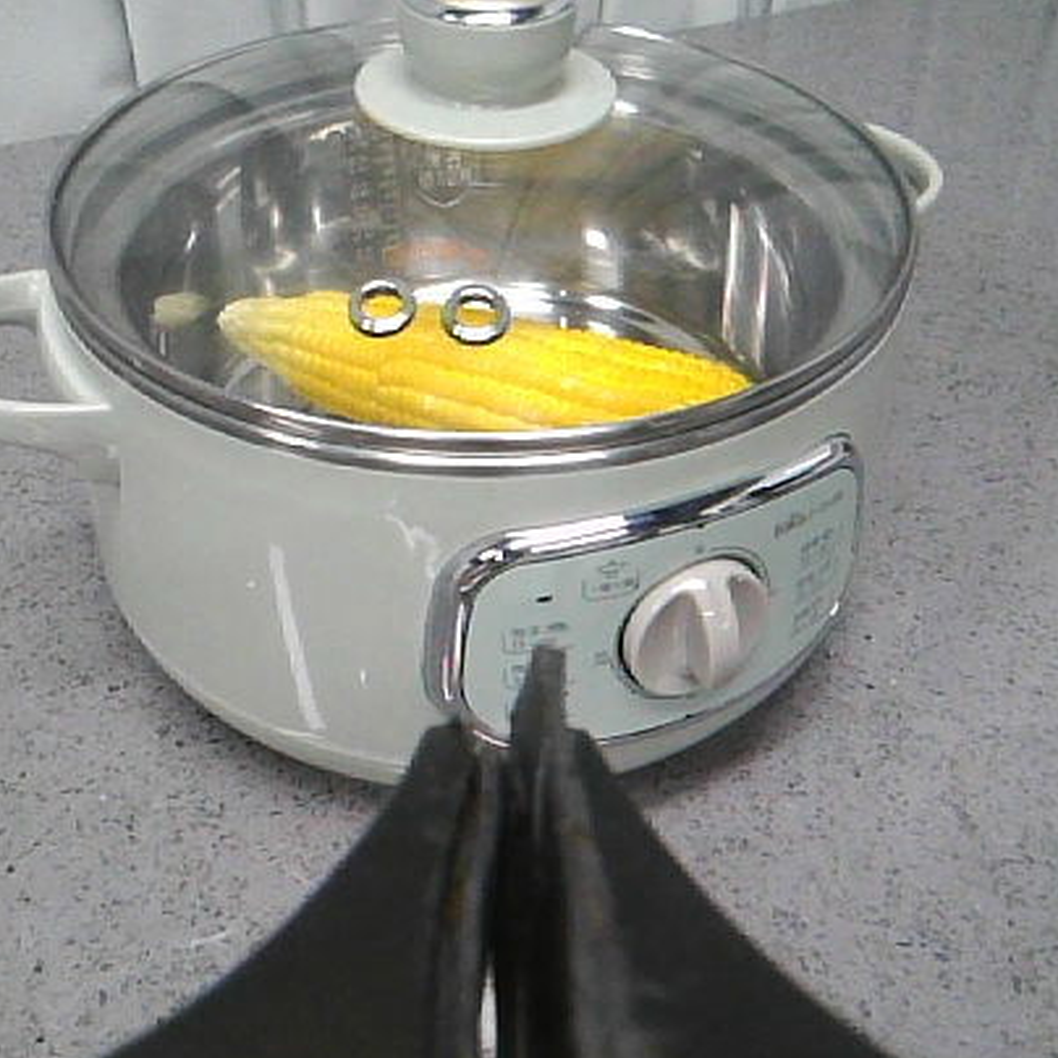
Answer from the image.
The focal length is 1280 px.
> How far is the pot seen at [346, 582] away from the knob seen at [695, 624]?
8.2 centimetres
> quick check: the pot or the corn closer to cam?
The pot
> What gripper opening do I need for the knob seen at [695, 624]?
3.8 centimetres
